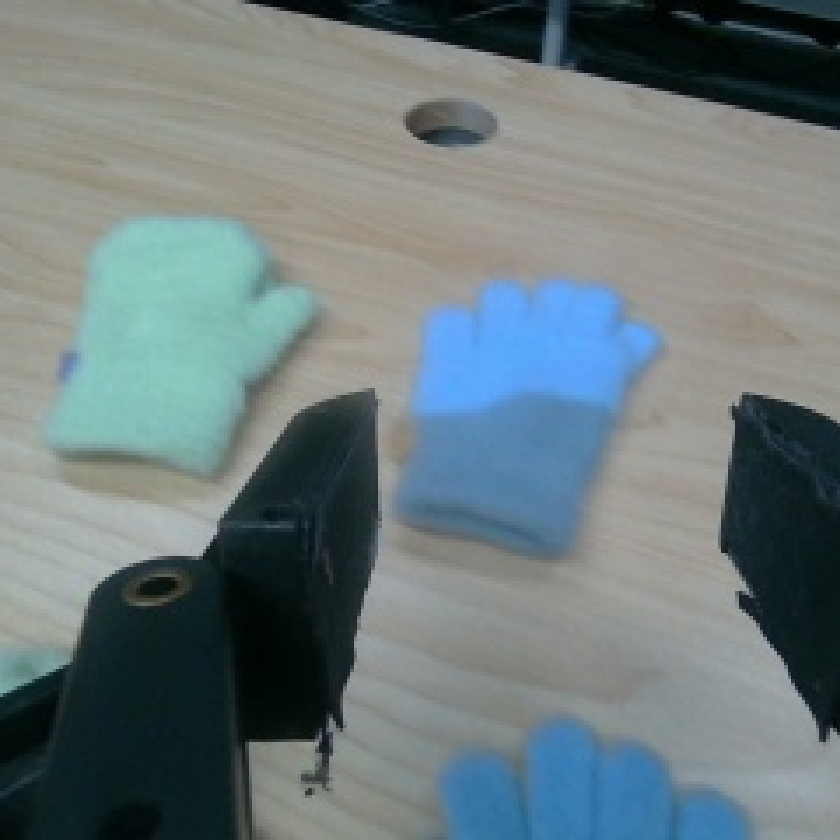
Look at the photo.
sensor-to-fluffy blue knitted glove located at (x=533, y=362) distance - 28.0 centimetres
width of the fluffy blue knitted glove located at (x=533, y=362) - 7.0 centimetres
